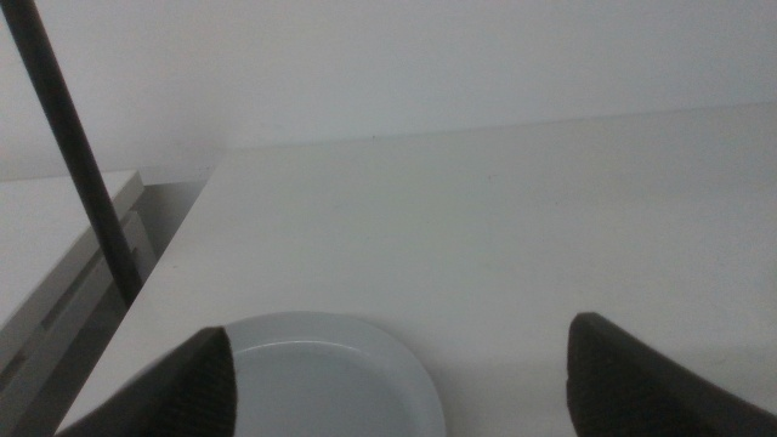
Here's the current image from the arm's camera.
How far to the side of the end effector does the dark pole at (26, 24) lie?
8.8 inches to the left.

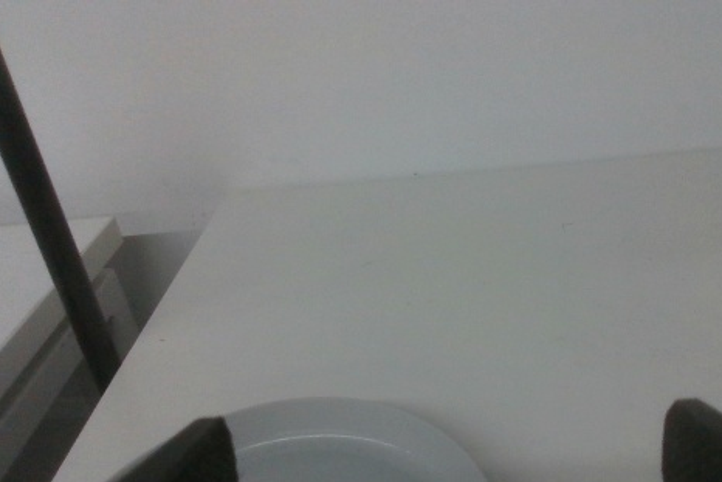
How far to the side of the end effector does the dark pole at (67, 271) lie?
8.5 inches to the left.

